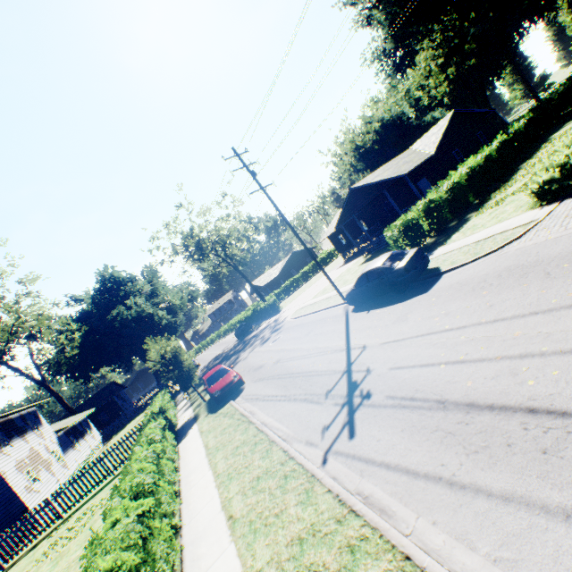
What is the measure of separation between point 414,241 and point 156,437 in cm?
1637

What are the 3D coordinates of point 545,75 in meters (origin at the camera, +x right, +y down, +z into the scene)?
(67.86, -55.01, 74.75)

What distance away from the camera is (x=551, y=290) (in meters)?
6.26

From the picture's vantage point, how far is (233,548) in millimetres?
5613

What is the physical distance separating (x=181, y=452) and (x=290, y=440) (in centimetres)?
770

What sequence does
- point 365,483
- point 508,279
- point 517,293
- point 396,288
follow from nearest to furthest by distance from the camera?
point 365,483 → point 517,293 → point 508,279 → point 396,288

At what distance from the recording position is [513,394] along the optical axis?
184 inches

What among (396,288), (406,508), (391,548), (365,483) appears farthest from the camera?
(396,288)

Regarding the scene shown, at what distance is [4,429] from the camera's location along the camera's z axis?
2253cm

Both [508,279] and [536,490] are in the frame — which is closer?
[536,490]

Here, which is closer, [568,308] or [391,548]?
[391,548]

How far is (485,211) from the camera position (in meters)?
15.5

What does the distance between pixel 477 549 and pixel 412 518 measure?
2.96ft

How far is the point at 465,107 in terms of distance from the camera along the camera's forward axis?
59.3 metres

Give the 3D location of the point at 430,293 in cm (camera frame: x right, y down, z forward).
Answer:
(536, 28, 1062)

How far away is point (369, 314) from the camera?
13148mm

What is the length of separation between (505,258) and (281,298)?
4572 centimetres

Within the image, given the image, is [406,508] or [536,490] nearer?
[536,490]

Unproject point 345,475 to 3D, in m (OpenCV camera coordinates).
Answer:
(1.15, 3.67, 5.53)

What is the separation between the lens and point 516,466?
3.73 metres

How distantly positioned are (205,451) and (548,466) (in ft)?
35.6

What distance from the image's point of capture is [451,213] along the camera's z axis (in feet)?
60.6

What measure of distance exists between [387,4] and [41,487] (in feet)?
204
